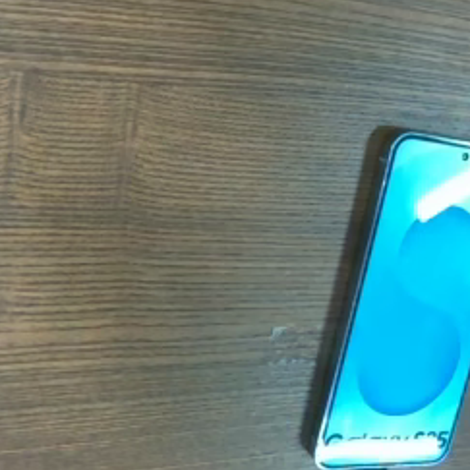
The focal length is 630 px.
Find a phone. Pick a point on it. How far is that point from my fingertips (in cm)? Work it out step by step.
Where the fingertips would meet: at (218, 404), depth: about 9.5 cm
Phone: at (445, 205), depth: about 25.3 cm
Ahead = object depth - fingertip depth = 25.3 - 9.5 = 15.8 cm
Right of the fingertips: about 9.0 cm
Down from the fingertips: about -2.4 cm
Total distance = sqrt(ahead^2 + right^2 + down^2) = sqrt(15.8^2 + 9.0^2 + (-2.4)^2) = 18.3 cm
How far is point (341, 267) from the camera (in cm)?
25.2
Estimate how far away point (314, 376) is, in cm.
25.9
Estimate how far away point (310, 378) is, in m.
0.259
